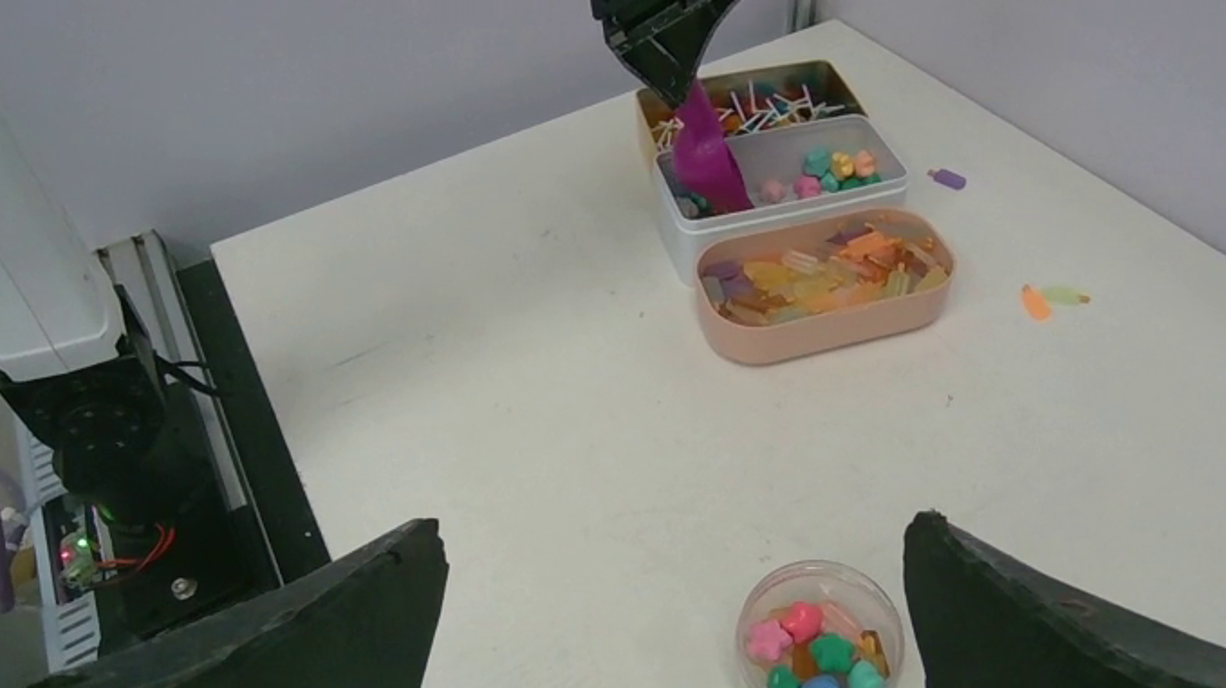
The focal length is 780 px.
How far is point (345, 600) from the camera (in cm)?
10.5
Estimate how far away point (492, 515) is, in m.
0.501
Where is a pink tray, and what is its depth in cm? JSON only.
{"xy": [753, 344], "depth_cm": 54.7}
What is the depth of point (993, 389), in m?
0.550
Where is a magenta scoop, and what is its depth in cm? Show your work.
Location: (706, 170)
Opposite edges: (672, 166), (727, 143)
Size in pixels = sqrt((727 - 672)^2 + (166 - 143)^2) = 60 px
Real size: about 4.4 cm
Depth = focal length * real size / size in pixels = 780 * 4.4 / 60 = 57.2 cm
